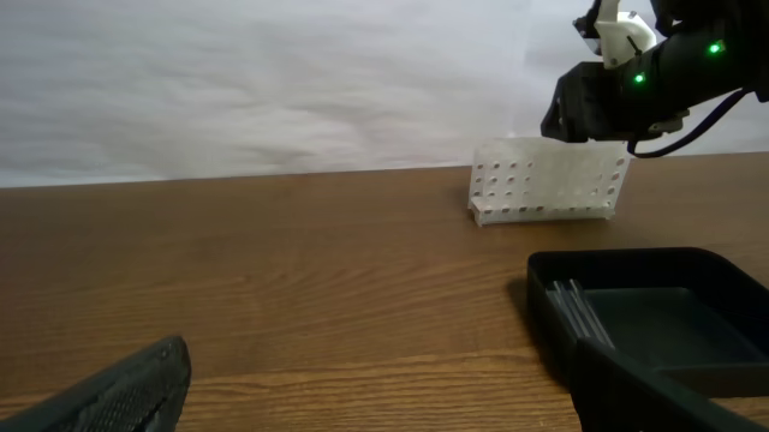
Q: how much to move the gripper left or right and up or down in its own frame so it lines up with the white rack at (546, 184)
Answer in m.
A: right: 0.181 m and down: 0.101 m
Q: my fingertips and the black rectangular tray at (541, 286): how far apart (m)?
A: 0.265 m
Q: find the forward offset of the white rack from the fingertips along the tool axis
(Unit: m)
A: 0.380 m
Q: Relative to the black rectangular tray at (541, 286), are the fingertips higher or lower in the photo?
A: lower
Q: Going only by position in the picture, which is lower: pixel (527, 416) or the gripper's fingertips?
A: pixel (527, 416)
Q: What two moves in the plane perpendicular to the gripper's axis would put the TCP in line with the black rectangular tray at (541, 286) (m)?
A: right: 0.124 m and down: 0.121 m
